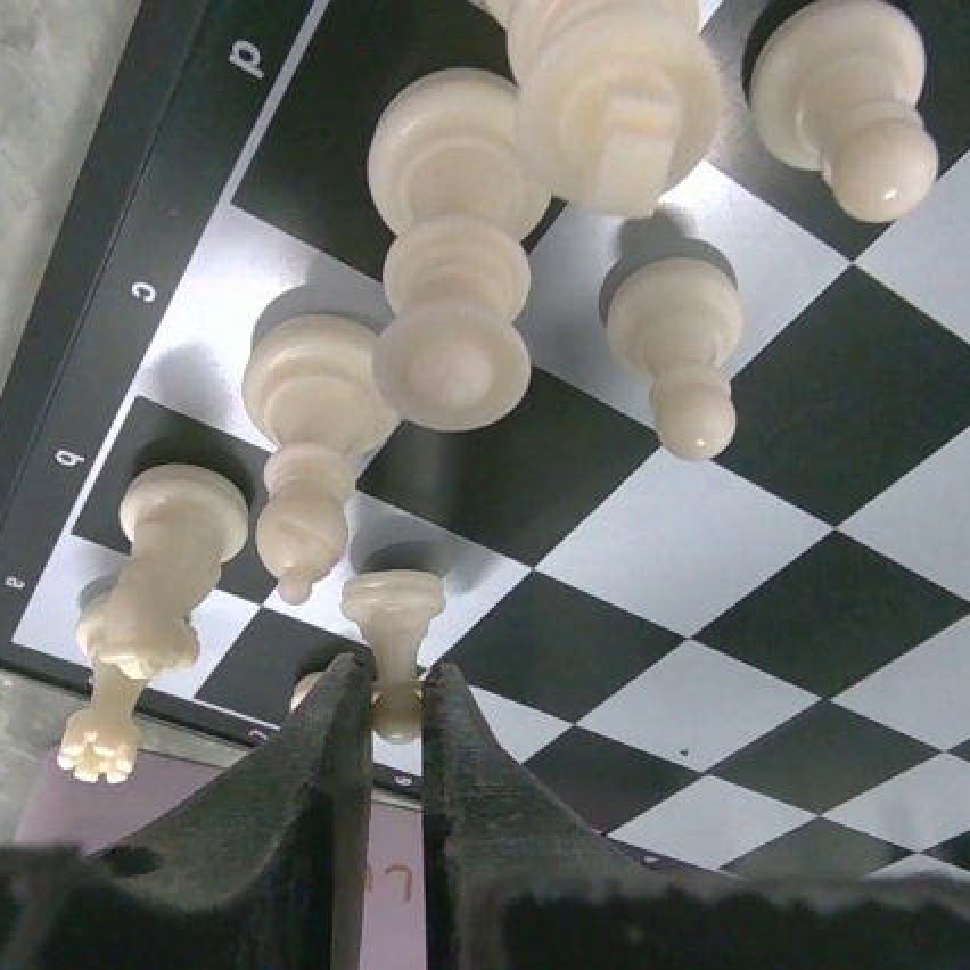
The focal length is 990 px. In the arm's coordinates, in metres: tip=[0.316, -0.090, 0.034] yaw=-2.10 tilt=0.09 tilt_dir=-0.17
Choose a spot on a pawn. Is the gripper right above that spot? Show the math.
Pawn: at (845, 67)
Going straight down, the gripper lands at: (409, 601)
Offset right in the picture ≈ 0.042 m
Offset up in the picture ≈ 0.086 m
Picture right, in the arm's axes = (cos(yaw), sin(yaw)) = (cos(-2.10), sin(-2.10)) = (-0.505, -0.863)
Picture up, in the arm's axes = (-sin(yaw), cos(yaw)) = (0.863, -0.505)
Move = offset right × picture right + offset up × picture up = 0.042 × (-0.505, -0.863) + 0.086 × (0.863, -0.505) = (0.053, -0.080) m
Target = tip + move = (0.316, -0.090) + (0.053, -0.080) = (0.369, -0.170) m
Distance to move = √(0.053² + (-0.080)²) = 0.096 m
Lined up (within 0.02 m)? 0.096 ≥ 0.02, so no
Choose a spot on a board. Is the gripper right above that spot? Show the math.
Board: at (845, 647)
Going straight down, the gripper lands at: (409, 601)
Offset right in the picture ≈ 0.073 m
Offset up in the picture ≈ -0.010 m
Picture right, in the arm's axes = (cos(yaw), sin(yaw)) = (cos(-2.10), sin(-2.10)) = (-0.505, -0.863)
Picture up, in the arm's axes = (-sin(yaw), cos(yaw)) = (0.863, -0.505)
Move = offset right × picture right + offset up × picture up = 0.073 × (-0.505, -0.863) + (-0.010) × (0.863, -0.505) = (-0.045, -0.058) m
Target = tip + move = (0.316, -0.090) + (-0.045, -0.058) = (0.271, -0.148) m
Distance to move = √((-0.045)² + (-0.058)²) = 0.073 m
Lined up (within 0.02 m)? 0.073 ≥ 0.02, so no
